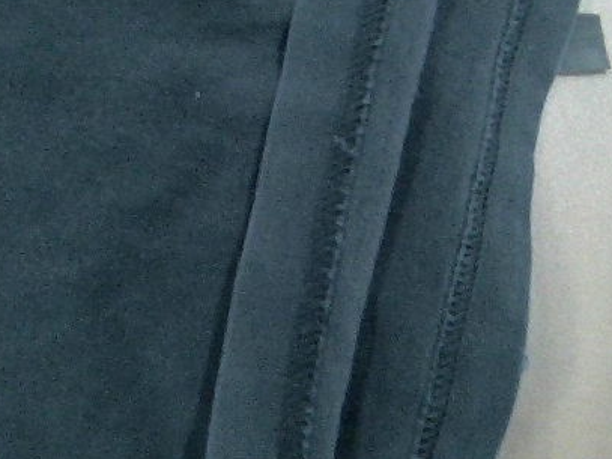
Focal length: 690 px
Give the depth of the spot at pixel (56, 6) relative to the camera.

About 16.3 centimeters.

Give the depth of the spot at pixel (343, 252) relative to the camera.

About 16.5 centimeters.

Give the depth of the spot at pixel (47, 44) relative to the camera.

About 16.1 centimeters.

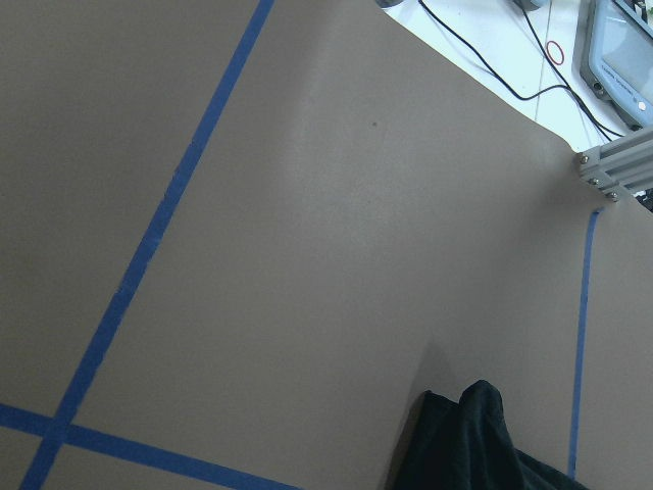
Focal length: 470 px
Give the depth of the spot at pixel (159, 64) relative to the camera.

About 32.0 centimeters.

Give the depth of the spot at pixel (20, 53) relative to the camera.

About 28.0 centimeters.

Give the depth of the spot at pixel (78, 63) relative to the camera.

About 29.5 centimeters.

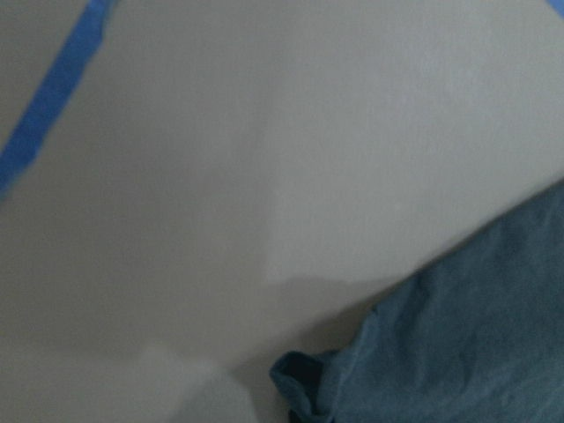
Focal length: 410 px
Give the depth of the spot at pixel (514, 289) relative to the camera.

About 21.2 centimeters.

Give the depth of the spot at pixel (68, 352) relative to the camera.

About 14.8 centimeters.

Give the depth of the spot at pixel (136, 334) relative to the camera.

About 15.5 centimeters.

